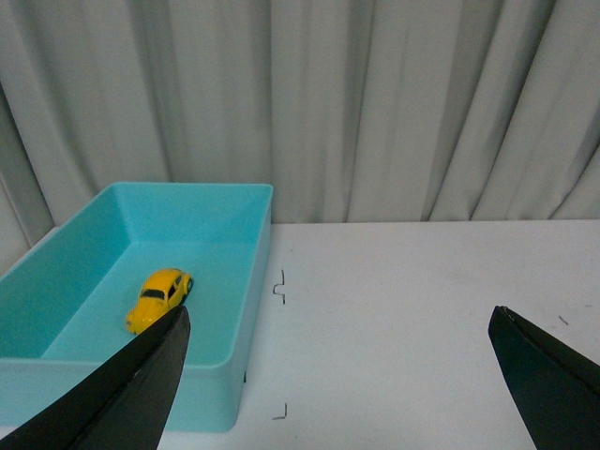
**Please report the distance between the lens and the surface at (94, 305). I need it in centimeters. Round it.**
46 cm, roughly.

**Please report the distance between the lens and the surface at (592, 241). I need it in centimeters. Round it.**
61 cm, roughly.

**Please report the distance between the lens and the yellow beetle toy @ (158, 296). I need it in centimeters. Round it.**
41 cm, roughly.

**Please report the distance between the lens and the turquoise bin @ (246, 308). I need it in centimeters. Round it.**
33 cm, roughly.

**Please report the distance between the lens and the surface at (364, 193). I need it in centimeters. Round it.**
56 cm, roughly.

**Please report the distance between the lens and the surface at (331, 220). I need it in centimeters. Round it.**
60 cm, roughly.

